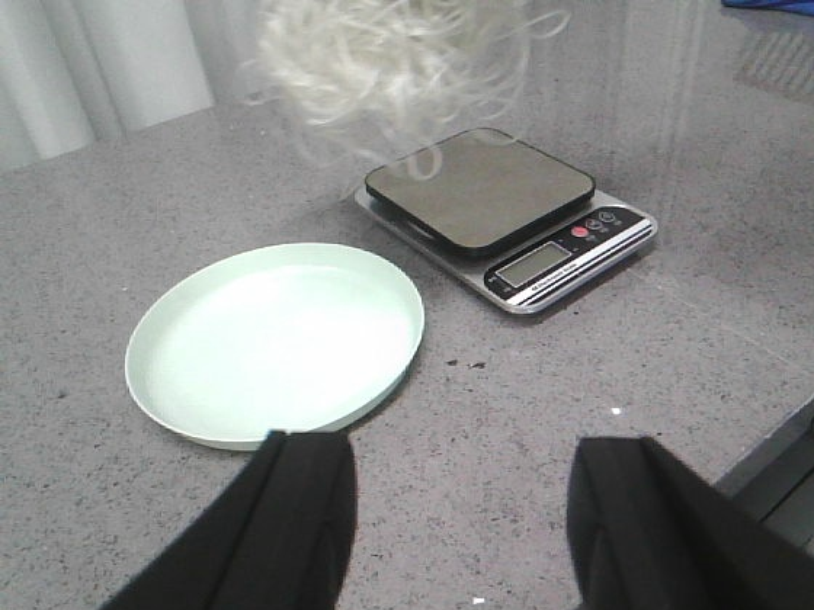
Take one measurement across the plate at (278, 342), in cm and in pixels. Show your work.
True size ≈ 17.9 cm
Opposite edges: (125, 381), (423, 309)
Apparent size = √((423 − 125)² + (381 − 309)²) = 307 px
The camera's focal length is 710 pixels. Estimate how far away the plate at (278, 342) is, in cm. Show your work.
Distance = focal length × true size / apparent size = 710 × 17.9 / 307 = 41.4 cm
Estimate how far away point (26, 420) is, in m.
0.427
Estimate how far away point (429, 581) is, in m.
0.337
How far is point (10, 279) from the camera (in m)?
0.539
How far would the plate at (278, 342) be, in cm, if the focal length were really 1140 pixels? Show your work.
Distance = focal length × true size / apparent size = 1140 × 17.9 / 307 = 66.5 cm
